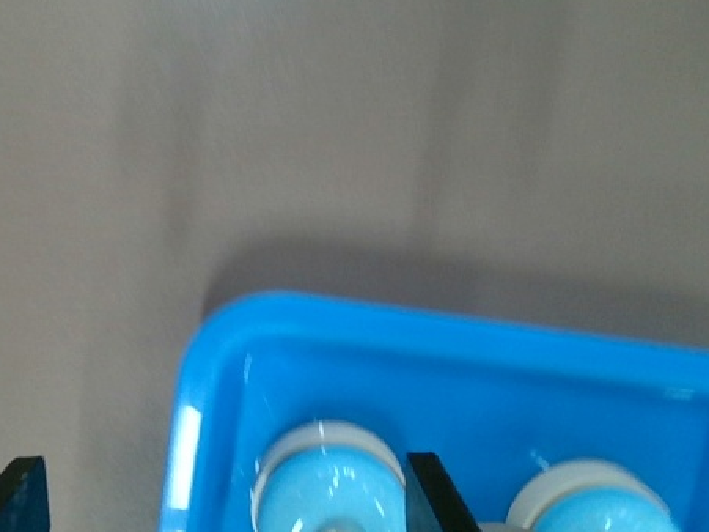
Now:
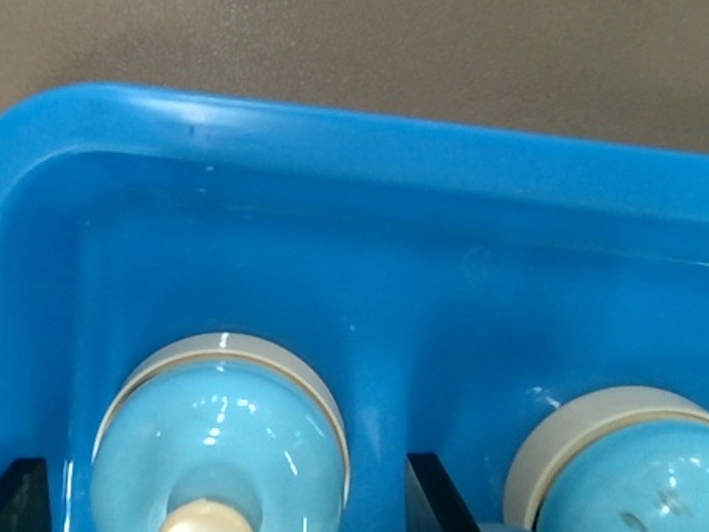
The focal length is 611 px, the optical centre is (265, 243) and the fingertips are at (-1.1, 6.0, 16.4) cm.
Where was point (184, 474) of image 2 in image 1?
[320, 518]
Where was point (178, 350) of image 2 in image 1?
[306, 434]
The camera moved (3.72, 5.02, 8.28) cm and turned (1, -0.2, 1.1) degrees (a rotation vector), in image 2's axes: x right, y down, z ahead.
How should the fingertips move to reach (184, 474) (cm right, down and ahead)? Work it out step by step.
Match in image 1: (320, 518)
Lens distortion: small
Without the rotation = (320, 518) rotated by (-1, 0.2, -1.1) degrees = (328, 530)
Disparity in x = 328 - 184 = 144 px
Pixels from centre = 328 - 265 = 63 px
Depth = (focal length × move right - pixels from centre × move ahead) / disparity = (611 × 3.72 - 63 × 8.28) / 144 = (2272.92 - 521.64) / 144 = 1751.28 / 144 = 12.2 cm
Right of the camera = (x - centre x) × depth / focal length = (184 - 265) × 12.2 / 611 = -1.6 cm
Down from the camera = (y - centre y) × depth / focal length = (474 - 243) × 12.2 / 611 = 4.6 cm
Offset = (right, down, depth) - fingertips = (-1.6, 4.6, 12.2) - (-1.1, 6.0, 16.4) = (-0.5, -1.4, -4.2) cm
Is that point where the fingertips would close? no
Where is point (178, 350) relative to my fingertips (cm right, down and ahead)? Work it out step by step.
Match in image 1: (306, 434)
Lens distortion: small
Without the rotation = (306, 434) rotated by (-1, 0.2, -1.1) degrees = (312, 445)
Disparity in x = 312 - 178 = 134 px
Pixels from centre = 312 - 265 = 47 px
Depth = (focal length × move right - pixels from centre × move ahead) / disparity = (611 × 3.72 - 47 × 8.28) / 134 = (2272.92 - 389.16) / 134 = 1883.76 / 134 = 14.1 cm
Right of the camera = (x - centre x) × depth / focal length = (178 - 265) × 14.1 / 611 = -2.0 cm
Down from the camera = (y - centre y) × depth / focal length = (350 - 243) × 14.1 / 611 = 2.5 cm
Offset = (right, down, depth) - fingertips = (-2.0, 2.5, 14.1) - (-1.1, 6.0, 16.4) = (-0.9, -3.5, -2.3) cm
Is that point where the fingertips would close? no
